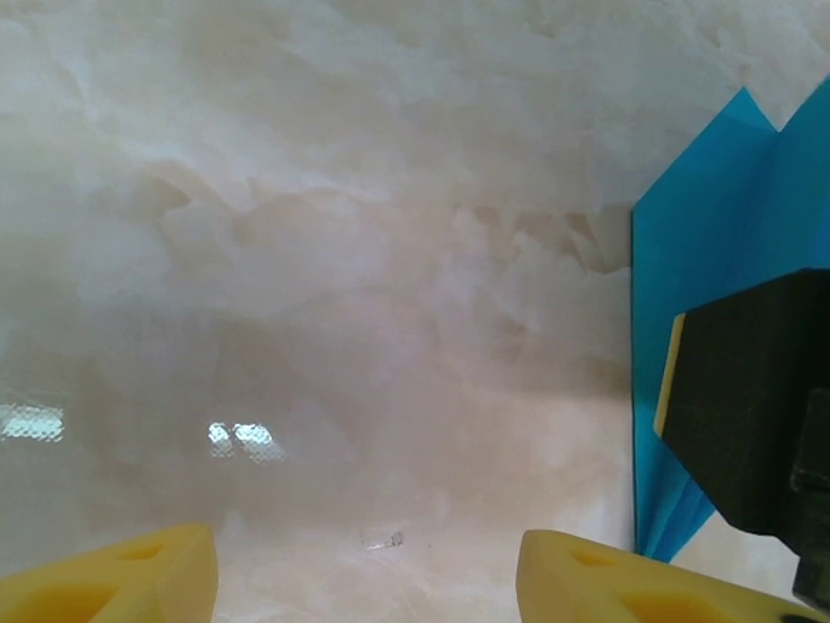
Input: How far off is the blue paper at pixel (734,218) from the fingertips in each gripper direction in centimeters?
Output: Right by 14.4 cm, up by 2.2 cm and forward by 15.1 cm
